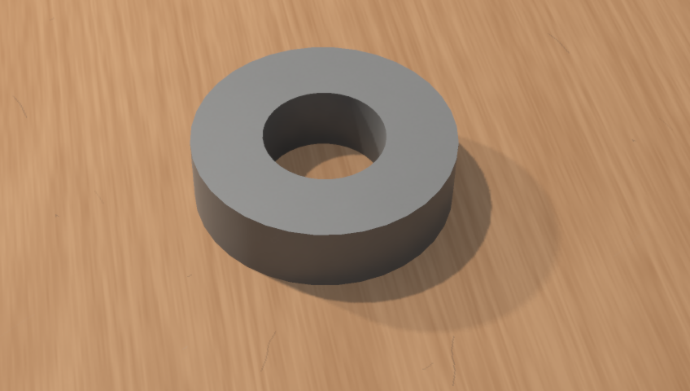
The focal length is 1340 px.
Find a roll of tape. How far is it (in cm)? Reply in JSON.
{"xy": [324, 213], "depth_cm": 32.6}
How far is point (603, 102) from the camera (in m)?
0.38
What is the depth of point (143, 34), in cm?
40.0
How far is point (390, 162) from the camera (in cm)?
33.8
